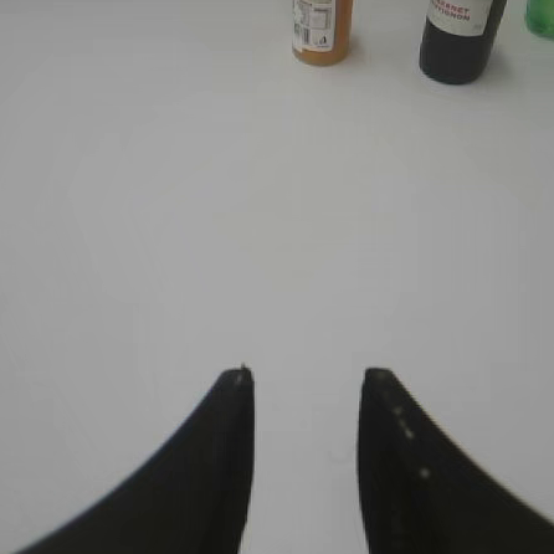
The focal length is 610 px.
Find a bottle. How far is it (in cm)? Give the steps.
Position in the image: (467, 1)
Edges: (427, 18), (496, 32)
Span in pixels = sqrt((496 - 427)**2 + (32 - 18)**2) = 70 px
True span ~ 5.1 cm
Distance from the camera = focal length * true span / span in pixels = 610 * 5.1 / 70 = 44.4 cm
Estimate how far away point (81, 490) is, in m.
0.28
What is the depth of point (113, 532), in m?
0.07
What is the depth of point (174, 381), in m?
0.31
